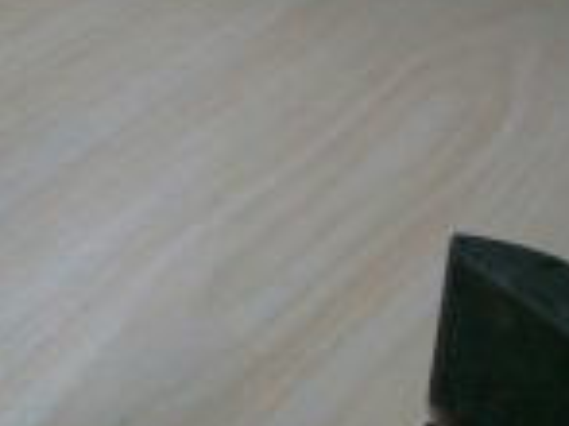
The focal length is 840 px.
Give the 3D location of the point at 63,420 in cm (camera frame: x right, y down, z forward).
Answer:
(-3.9, 3.7, 14.5)

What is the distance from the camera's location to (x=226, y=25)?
0.732ft

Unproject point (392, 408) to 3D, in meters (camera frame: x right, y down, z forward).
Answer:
(0.020, 0.038, 0.170)

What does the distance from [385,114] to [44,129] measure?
86 millimetres

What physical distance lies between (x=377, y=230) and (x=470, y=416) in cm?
9.9

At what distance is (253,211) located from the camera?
7.41 inches

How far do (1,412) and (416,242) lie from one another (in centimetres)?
10.0

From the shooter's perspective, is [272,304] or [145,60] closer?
[272,304]

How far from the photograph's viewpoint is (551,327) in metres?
0.088

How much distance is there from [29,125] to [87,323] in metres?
0.051

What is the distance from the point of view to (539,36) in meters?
0.262

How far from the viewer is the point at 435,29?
0.817ft

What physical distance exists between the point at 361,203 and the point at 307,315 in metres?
0.035

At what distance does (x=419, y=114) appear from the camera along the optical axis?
225 mm

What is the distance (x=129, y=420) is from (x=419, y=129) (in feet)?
0.361

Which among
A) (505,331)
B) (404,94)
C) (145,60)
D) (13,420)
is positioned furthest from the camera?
(404,94)

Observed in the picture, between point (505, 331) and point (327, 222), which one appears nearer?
point (505, 331)

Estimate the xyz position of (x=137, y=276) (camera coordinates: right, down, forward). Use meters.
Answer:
(-0.030, 0.013, 0.168)

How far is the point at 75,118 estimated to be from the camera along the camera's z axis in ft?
0.616

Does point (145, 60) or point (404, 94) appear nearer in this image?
point (145, 60)

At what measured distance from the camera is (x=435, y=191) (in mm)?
210

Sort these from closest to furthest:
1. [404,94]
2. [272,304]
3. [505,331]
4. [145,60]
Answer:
[505,331] → [272,304] → [145,60] → [404,94]

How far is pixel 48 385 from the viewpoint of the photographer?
0.483 ft
